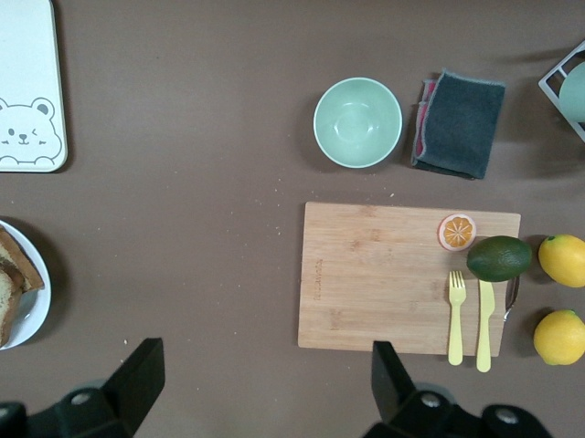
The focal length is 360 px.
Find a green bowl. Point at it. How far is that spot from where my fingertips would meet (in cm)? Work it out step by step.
Where the fingertips would meet: pixel (271, 349), depth: about 16.4 cm
Green bowl: pixel (358, 116), depth: about 50.8 cm
Ahead = object depth - fingertip depth = 50.8 - 16.4 = 34.4 cm
Right of the fingertips: about 10.3 cm
Down from the fingertips: about -21.0 cm
Distance = sqrt(ahead^2 + right^2 + down^2) = sqrt(34.4^2 + 10.3^2 + (-21.0)^2) = 41.6 cm
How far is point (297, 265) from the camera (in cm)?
56.4
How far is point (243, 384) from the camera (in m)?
0.601
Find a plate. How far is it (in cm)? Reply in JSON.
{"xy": [35, 303], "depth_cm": 56.1}
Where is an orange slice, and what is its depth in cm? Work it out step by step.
Location: (458, 230)
Edge pixels: (438, 232), (475, 232)
Span in pixels = 475 - 438 = 37 px
Physical span: about 5.7 cm
Depth = focal length * physical span / span in pixels = 360 * 5.7 / 37 = 55.5 cm
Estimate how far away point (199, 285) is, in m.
0.574
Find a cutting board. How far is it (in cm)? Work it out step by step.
Location: (377, 264)
Edge pixels: (405, 353), (412, 208)
Span in pixels = sqrt((412 - 405)^2 + (353 - 208)^2) = 145 px
Physical span: about 23.8 cm
Depth = focal length * physical span / span in pixels = 360 * 23.8 / 145 = 59.1 cm
